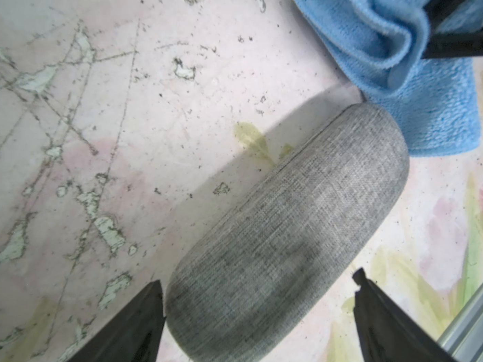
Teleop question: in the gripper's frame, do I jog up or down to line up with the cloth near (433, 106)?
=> up
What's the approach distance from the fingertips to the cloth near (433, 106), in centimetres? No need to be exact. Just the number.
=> 7
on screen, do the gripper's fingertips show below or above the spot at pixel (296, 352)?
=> above
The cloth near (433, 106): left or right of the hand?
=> right
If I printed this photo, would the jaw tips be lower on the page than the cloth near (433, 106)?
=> yes
